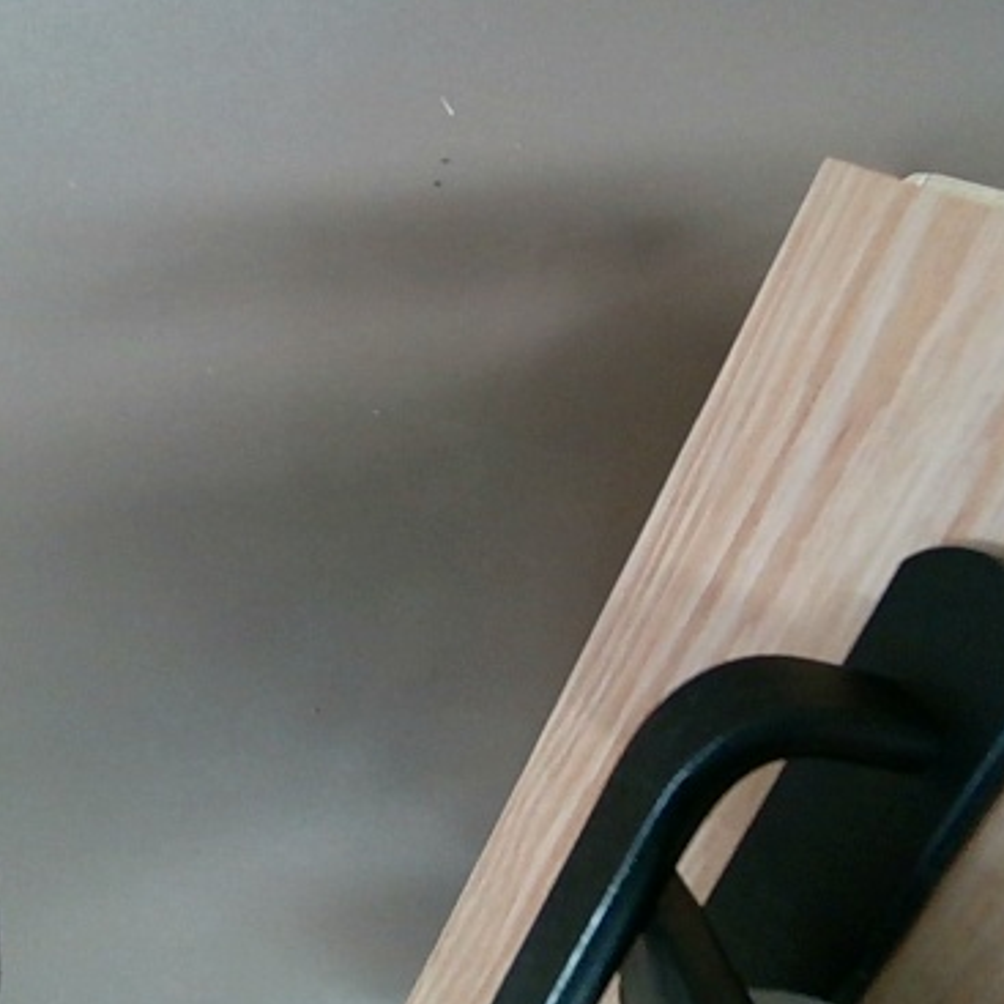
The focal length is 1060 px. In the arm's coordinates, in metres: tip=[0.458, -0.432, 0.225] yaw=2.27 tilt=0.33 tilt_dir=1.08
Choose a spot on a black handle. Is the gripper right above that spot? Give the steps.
Black handle: pixel (657, 876)
Where the gripper would land: (257, 351)
Offset right in the picture ~ 0.042 m
Offset up in the picture ~ 0.019 m (as if seen from straight overhead; perspective puts the point's pixel below the landing spot)
Picture right, in the arm's axes = (cos(yaw), sin(yaw)) = (cos(2.27), sin(2.27)) = (-0.644, 0.765)
Picture up, in the arm's axes = (-sin(yaw), cos(yaw)) = (-0.765, -0.644)
Move = offset right * picture right + offset up * picture up = 0.042 * (-0.644, 0.765) + 0.019 * (-0.765, -0.644) = (-0.042, 0.020) m
Goal = tip + move = (0.458, -0.432) + (-0.042, 0.020) = (0.416, -0.412) m
Length of the move = sqrt((-0.042)**2 + 0.020**2) = 0.047 m
Lined up (within 0.02 m)? 0.047 >= 0.02, so no
